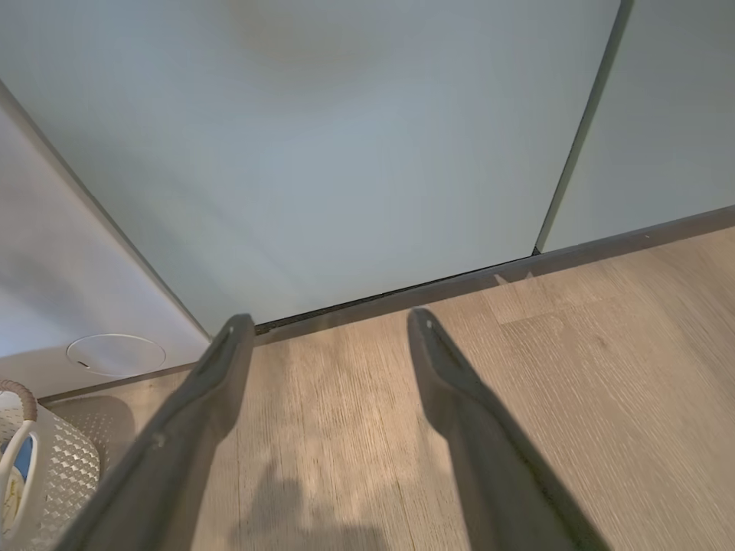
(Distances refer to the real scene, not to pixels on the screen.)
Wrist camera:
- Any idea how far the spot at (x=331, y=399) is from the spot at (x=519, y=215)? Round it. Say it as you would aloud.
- thirty-one centimetres
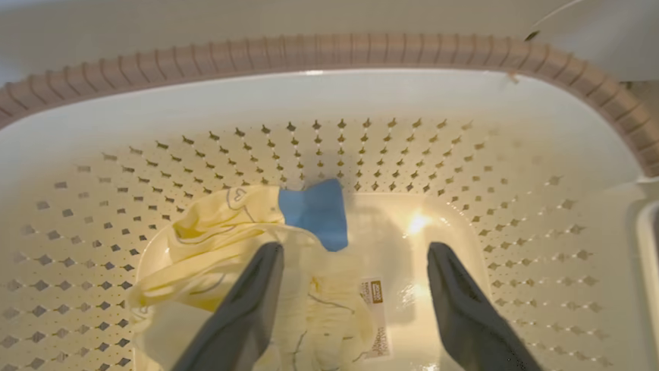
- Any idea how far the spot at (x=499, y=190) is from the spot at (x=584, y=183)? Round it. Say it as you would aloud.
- five centimetres
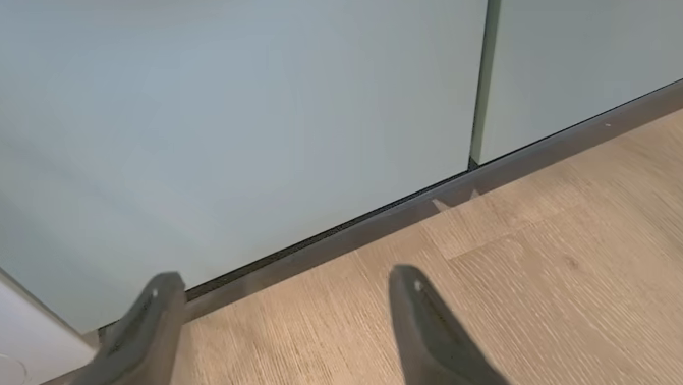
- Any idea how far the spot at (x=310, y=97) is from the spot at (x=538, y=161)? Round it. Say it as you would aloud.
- thirty-seven centimetres
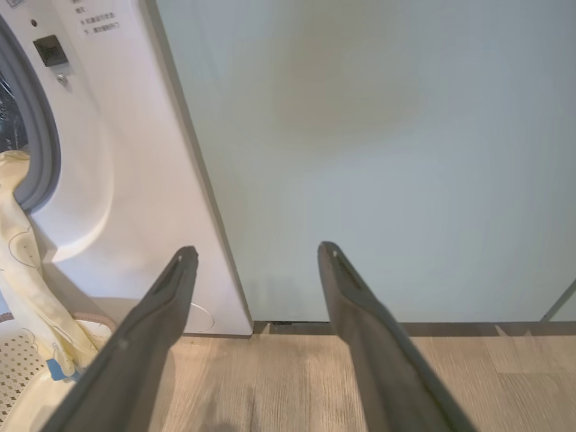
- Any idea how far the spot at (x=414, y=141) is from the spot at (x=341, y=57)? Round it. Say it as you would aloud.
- nine centimetres
